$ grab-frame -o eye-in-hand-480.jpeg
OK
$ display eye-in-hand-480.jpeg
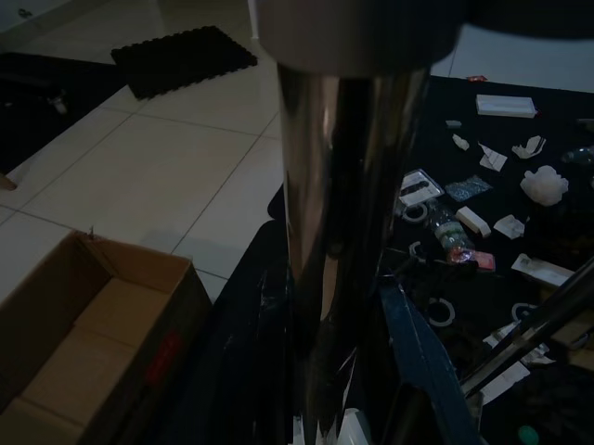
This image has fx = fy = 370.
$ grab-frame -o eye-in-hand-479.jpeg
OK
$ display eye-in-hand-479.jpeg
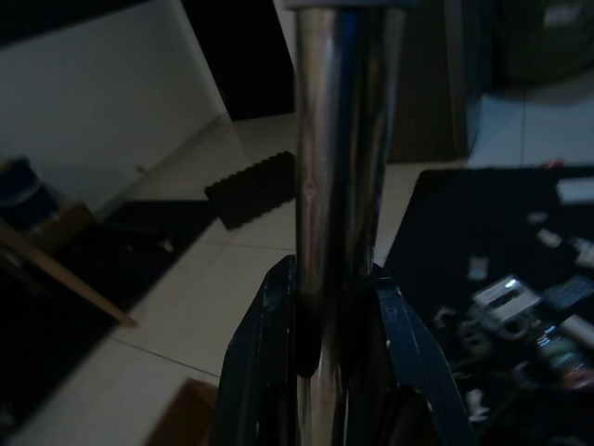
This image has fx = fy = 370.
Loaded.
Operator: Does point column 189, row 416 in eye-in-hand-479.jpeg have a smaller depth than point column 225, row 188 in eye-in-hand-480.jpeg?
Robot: Yep.
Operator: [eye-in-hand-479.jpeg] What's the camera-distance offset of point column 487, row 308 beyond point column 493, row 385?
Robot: About 139 mm.
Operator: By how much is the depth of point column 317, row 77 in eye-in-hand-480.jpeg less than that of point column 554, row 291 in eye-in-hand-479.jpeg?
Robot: 876 mm.
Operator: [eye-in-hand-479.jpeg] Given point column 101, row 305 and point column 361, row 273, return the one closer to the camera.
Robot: Point column 361, row 273.
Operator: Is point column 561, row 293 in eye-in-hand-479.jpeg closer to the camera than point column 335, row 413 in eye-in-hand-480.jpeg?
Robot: Nope.
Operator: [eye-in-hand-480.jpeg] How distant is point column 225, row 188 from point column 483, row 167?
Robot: About 745 mm.
